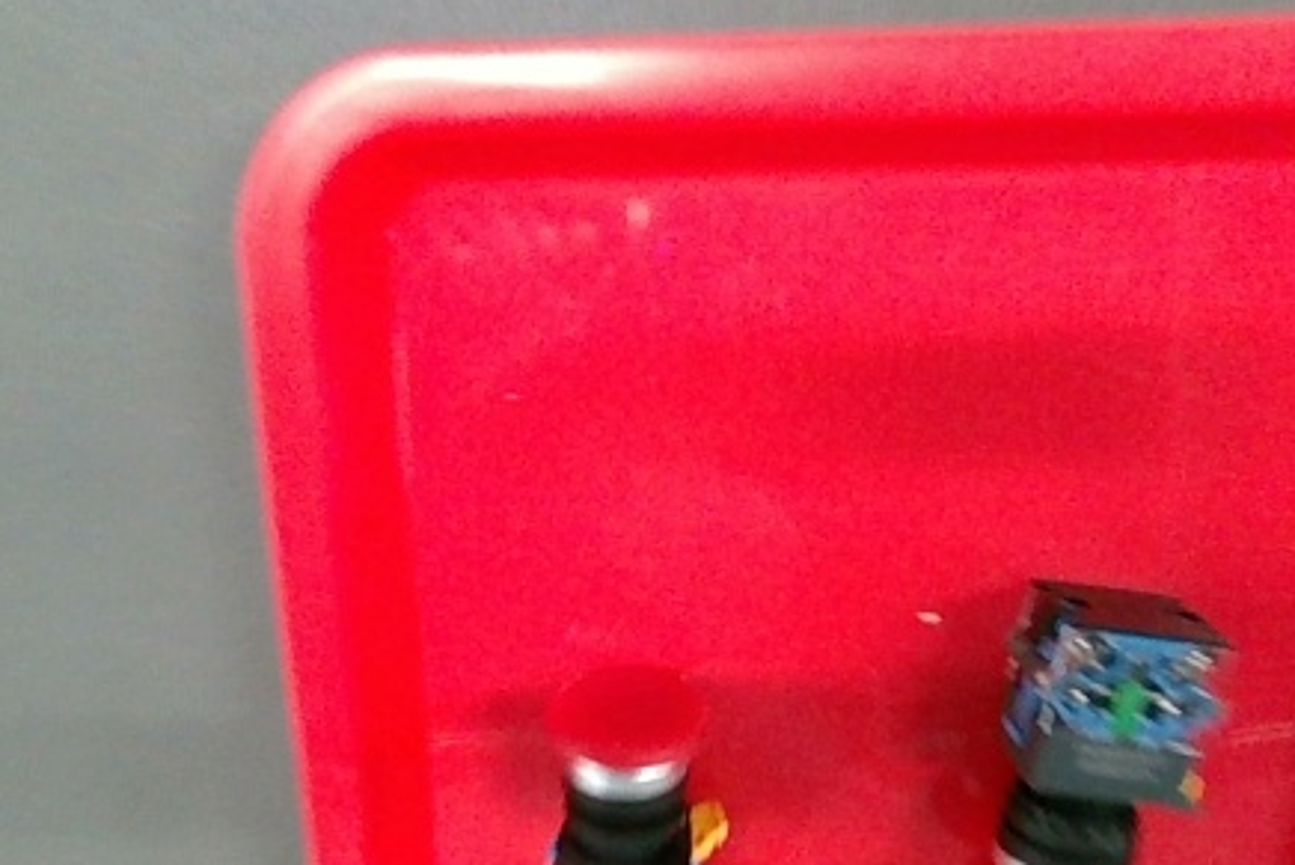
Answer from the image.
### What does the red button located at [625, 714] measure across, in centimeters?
Close to 3.6cm.

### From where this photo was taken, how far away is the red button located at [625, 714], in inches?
About 10.7in from the camera.

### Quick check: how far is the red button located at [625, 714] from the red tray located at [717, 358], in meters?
Looks like 0.085m.

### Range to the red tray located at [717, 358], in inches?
9.8in, roughly.

